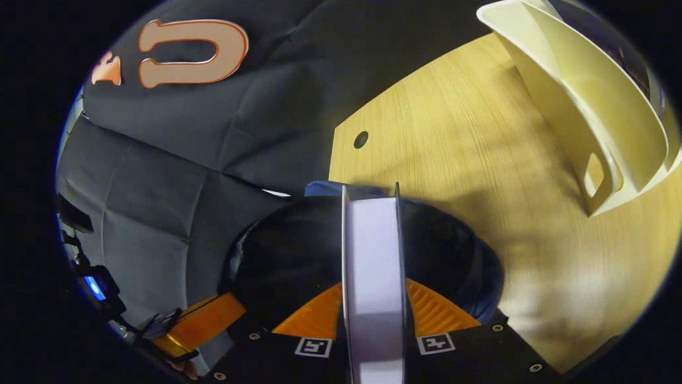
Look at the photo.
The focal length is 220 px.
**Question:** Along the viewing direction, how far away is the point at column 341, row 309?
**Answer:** 4 inches

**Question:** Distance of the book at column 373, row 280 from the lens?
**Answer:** 4 inches

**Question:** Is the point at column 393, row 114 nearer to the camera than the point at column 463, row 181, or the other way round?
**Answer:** the point at column 463, row 181

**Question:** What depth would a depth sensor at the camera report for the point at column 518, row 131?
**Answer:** 9 inches

